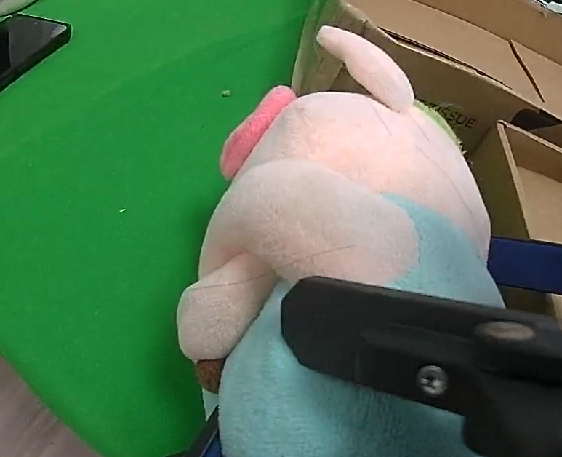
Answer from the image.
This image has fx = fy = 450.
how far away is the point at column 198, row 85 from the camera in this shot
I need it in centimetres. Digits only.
27.3
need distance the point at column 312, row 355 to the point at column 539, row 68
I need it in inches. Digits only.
21.8
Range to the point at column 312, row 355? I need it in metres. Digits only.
0.090
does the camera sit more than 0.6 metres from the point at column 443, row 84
Nope.
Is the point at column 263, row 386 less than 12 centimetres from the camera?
Yep.
